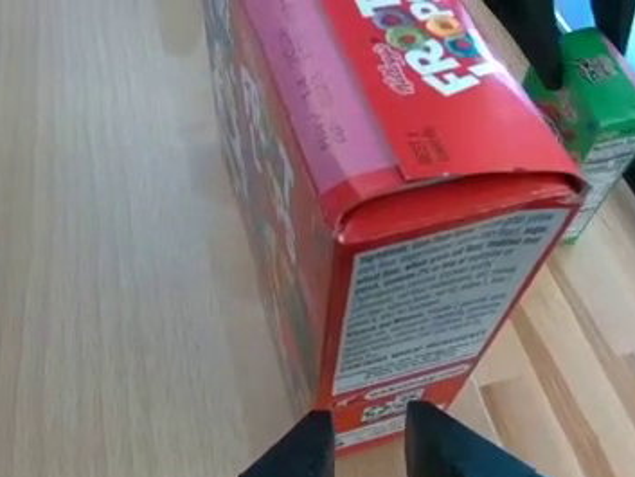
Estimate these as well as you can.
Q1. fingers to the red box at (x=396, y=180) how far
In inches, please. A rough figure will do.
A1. Approx. 2 inches

